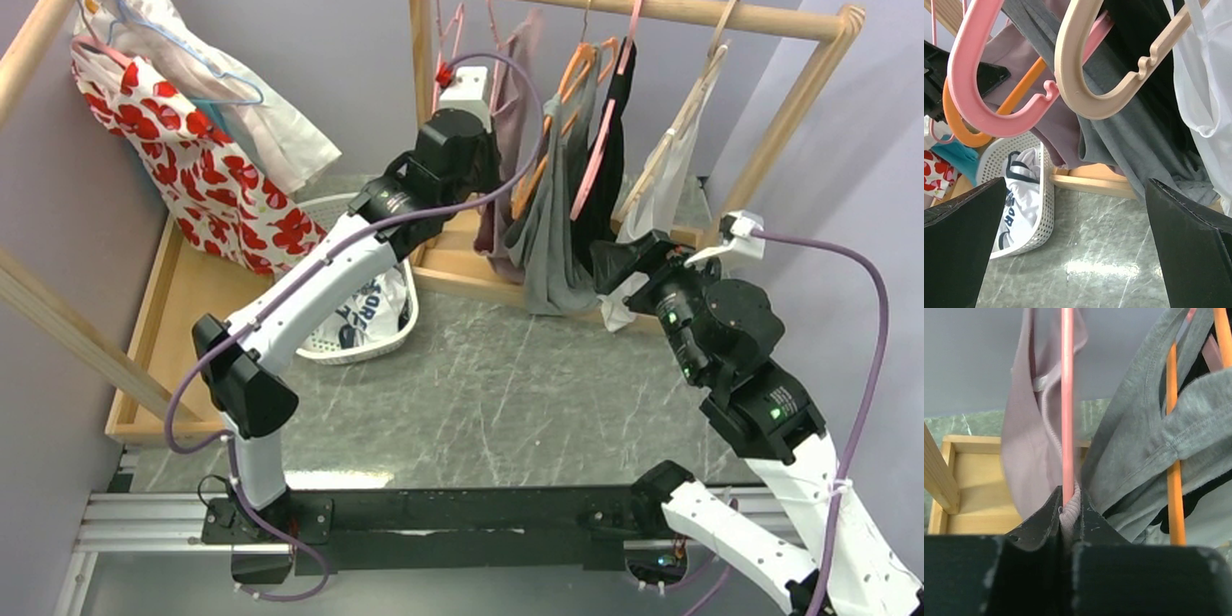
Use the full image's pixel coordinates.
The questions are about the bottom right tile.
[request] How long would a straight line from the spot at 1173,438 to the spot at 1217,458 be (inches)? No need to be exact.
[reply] 1 in
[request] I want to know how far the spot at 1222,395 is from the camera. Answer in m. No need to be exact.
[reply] 0.11 m
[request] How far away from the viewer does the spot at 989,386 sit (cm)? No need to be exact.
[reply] 51 cm
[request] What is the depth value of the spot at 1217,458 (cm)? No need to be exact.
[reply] 14 cm
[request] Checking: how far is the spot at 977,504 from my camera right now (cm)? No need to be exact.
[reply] 48 cm
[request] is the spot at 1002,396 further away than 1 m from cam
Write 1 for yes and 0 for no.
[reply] 0
